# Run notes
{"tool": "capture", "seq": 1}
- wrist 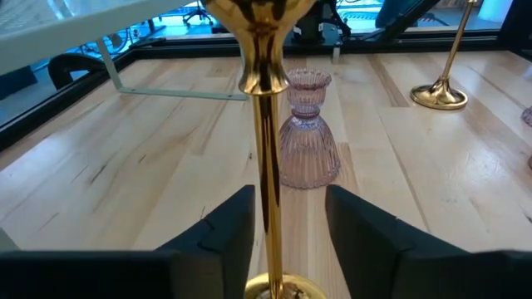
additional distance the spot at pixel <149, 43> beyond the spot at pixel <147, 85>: 0.140 m
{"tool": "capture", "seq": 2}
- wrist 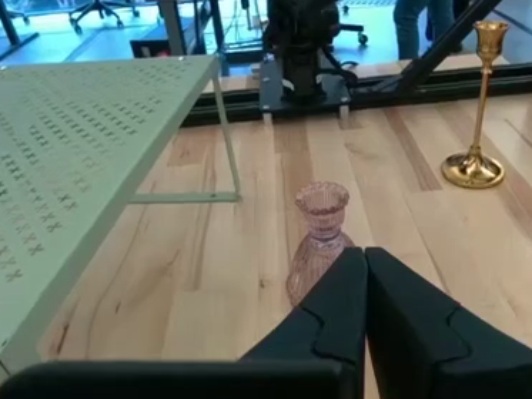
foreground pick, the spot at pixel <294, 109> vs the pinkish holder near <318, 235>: the pinkish holder near <318, 235>
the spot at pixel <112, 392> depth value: 0.037 m
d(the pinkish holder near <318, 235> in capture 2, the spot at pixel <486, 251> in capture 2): 0.164 m
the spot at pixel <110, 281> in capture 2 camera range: 0.431 m
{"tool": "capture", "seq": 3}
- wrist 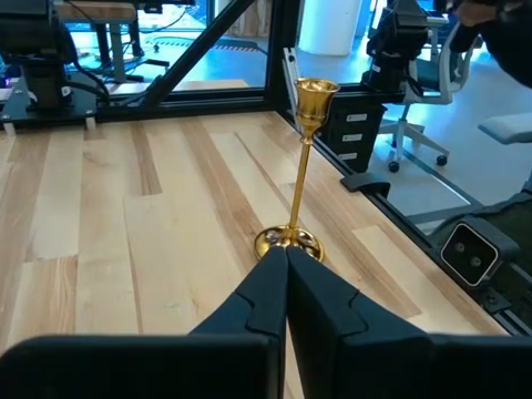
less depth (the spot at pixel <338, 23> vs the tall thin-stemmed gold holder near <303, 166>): the tall thin-stemmed gold holder near <303, 166>
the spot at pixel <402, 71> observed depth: 0.716 m
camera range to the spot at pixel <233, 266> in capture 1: 0.068 m
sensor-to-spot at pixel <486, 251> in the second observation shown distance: 0.391 m
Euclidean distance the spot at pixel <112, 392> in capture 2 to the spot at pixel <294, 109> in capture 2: 0.628 m
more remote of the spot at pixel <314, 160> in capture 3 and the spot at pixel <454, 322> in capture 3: the spot at pixel <314, 160> in capture 3
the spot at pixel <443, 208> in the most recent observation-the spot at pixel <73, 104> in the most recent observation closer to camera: the spot at pixel <73, 104> in the most recent observation
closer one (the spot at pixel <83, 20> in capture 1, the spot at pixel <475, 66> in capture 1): the spot at pixel <83, 20> in capture 1
